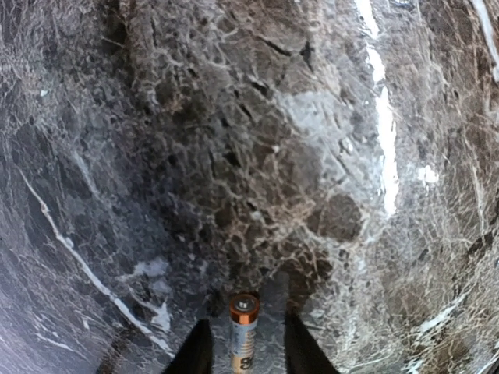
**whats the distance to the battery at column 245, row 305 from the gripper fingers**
12 mm.

